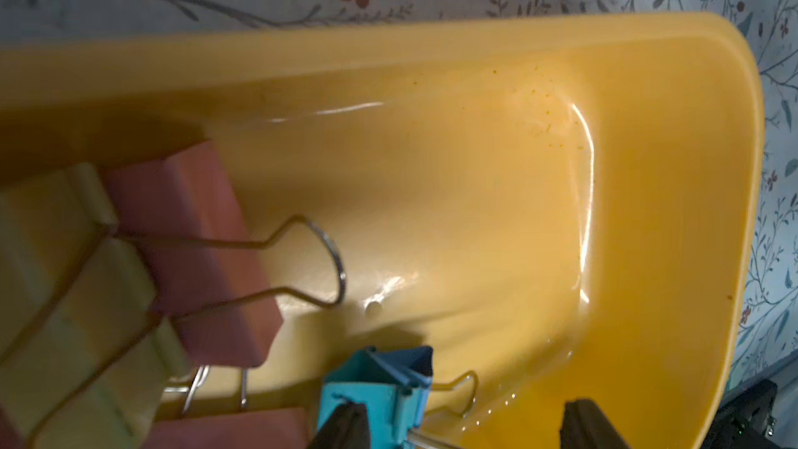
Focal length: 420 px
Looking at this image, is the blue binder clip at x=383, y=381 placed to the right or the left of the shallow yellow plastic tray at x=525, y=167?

Left.

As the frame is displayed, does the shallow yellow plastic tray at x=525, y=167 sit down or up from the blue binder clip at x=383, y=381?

Up.

